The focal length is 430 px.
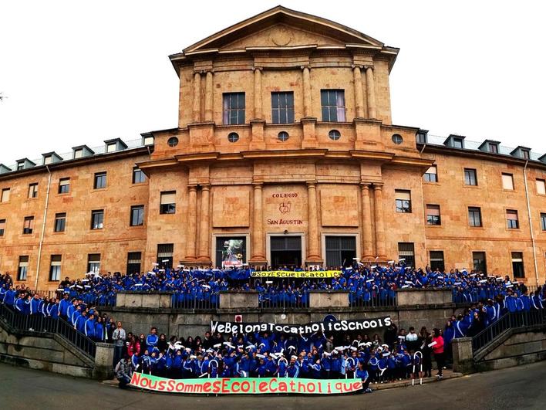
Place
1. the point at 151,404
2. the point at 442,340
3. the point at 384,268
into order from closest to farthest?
the point at 151,404 → the point at 442,340 → the point at 384,268

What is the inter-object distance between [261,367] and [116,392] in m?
5.01

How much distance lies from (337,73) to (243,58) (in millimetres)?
7008

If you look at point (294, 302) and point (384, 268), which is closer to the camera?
point (294, 302)

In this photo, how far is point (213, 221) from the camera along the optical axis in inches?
1131

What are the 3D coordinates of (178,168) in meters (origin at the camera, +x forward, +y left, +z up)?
(30.27, 6.63, 2.55)

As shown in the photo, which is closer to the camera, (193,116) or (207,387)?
(207,387)

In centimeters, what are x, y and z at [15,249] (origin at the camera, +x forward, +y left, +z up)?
(4158, 2475, -422)

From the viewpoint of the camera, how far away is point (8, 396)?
1346 centimetres

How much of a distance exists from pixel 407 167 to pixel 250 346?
18913 mm

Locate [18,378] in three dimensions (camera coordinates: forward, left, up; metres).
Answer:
(16.25, 9.56, -6.51)

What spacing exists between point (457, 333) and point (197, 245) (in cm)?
1695

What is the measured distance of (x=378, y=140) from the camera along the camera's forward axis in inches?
1160

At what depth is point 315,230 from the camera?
27.7 m

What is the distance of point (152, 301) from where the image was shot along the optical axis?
775 inches

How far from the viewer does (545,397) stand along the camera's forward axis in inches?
476

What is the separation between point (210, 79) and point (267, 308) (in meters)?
19.0

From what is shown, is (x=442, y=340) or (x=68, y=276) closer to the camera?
(x=442, y=340)

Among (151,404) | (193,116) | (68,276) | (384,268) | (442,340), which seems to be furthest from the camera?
(68,276)

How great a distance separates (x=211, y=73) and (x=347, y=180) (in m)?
12.7

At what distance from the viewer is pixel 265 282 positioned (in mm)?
22993

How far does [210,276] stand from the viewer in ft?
77.3

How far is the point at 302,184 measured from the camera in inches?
1133
